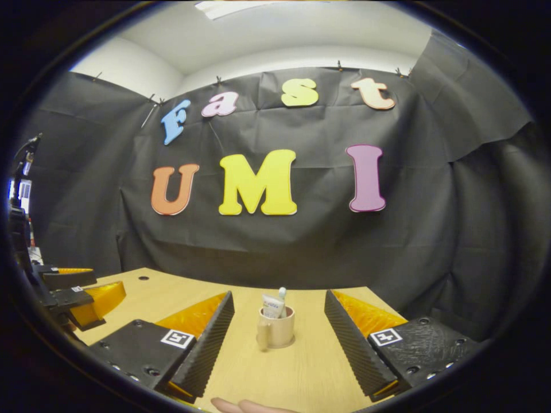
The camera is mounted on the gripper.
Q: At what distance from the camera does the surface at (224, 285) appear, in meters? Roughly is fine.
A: 0.72 meters
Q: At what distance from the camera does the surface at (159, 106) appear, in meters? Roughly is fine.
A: 1.10 meters
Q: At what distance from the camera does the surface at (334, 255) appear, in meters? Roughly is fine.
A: 0.68 meters
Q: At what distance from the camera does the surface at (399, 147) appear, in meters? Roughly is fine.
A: 0.62 meters
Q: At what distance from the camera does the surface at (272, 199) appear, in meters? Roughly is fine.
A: 0.77 meters
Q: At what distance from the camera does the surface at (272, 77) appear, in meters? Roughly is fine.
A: 0.90 meters
